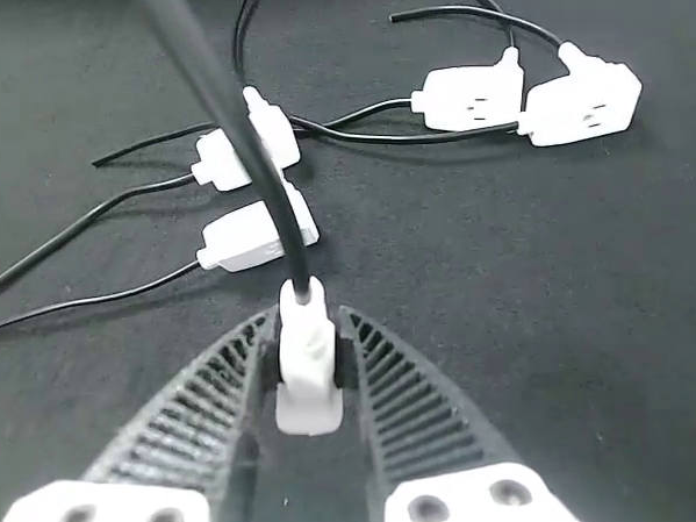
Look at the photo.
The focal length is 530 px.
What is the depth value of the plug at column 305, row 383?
122 mm
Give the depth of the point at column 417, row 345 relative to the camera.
226 mm
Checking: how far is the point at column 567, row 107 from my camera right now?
257 mm
